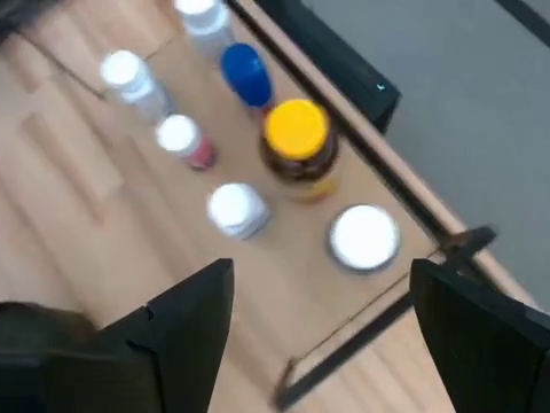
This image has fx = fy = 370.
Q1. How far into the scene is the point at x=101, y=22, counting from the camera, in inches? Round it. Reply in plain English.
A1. The distance between the lens and the point at x=101, y=22 is 22 in.

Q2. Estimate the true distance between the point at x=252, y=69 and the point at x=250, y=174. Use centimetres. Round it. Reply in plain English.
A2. Measured point to point, the point at x=252, y=69 and the point at x=250, y=174 are 12 cm apart.

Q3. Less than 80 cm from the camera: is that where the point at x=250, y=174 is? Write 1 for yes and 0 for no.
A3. 1

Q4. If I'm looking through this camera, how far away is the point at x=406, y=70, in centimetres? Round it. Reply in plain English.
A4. The depth of the point at x=406, y=70 is 135 cm.

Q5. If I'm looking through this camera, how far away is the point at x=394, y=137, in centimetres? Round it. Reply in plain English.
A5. The point at x=394, y=137 lies at roughly 131 cm from the camera.

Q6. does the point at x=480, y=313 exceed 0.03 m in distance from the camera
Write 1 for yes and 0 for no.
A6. 1

